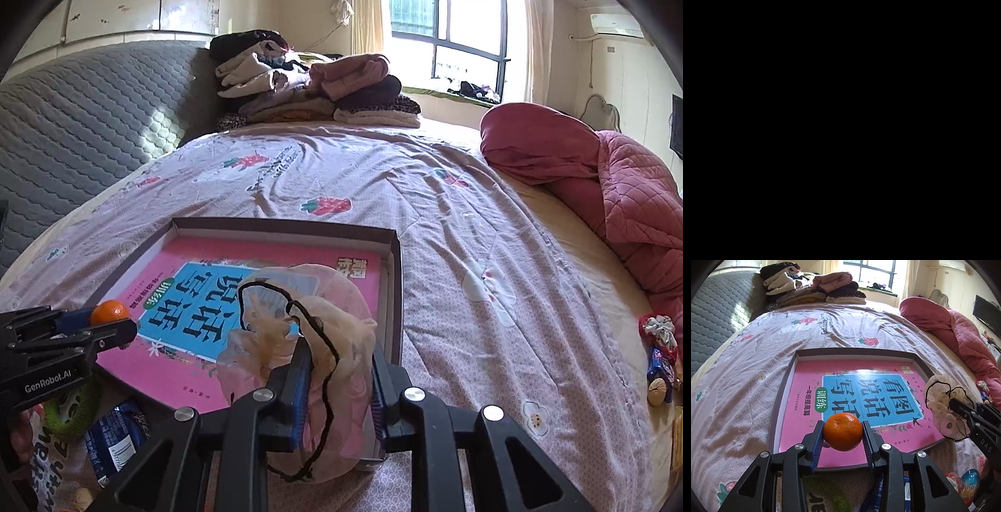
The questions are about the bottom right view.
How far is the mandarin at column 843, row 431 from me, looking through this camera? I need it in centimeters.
9.8

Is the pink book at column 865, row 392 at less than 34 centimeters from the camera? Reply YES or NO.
YES

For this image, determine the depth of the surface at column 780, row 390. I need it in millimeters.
161

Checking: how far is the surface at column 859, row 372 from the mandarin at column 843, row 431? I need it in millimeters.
162

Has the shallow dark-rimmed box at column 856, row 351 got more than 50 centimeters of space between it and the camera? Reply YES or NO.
NO

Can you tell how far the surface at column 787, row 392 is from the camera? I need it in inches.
7.2

